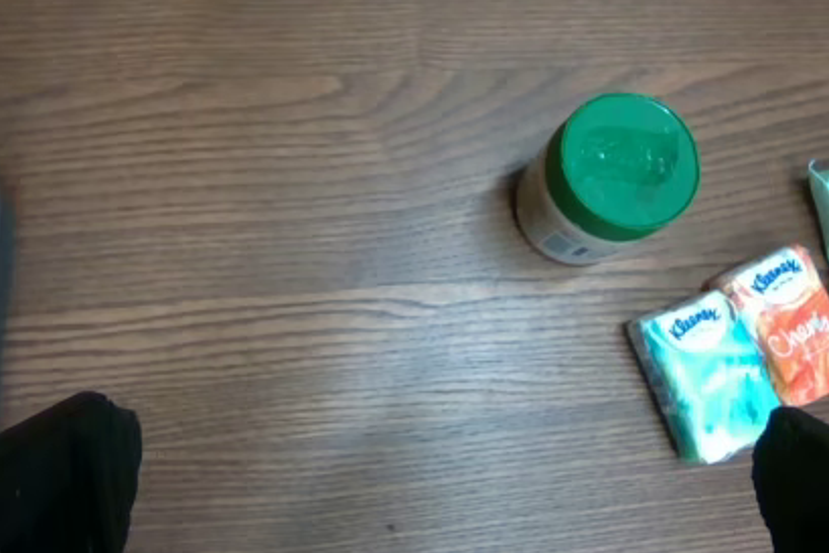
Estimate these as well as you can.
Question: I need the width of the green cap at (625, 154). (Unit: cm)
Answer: About 6.9 cm

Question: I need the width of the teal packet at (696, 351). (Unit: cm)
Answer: About 5.5 cm

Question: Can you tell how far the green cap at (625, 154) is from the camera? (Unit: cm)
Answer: About 29.2 cm

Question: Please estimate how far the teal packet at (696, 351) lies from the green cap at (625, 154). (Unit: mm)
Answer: About 112 mm

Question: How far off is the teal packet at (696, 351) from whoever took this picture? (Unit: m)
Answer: About 0.327 m

